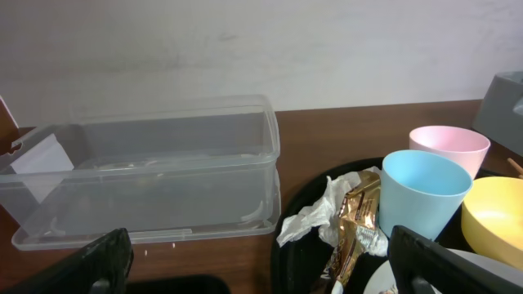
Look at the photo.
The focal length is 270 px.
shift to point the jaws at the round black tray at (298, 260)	Right 0.04 m, down 0.15 m
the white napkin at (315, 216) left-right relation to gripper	Right
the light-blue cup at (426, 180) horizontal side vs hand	Right
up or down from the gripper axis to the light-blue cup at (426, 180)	Down
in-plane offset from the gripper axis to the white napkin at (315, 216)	Right 0.06 m, down 0.12 m
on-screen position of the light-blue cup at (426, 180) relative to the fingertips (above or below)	Above
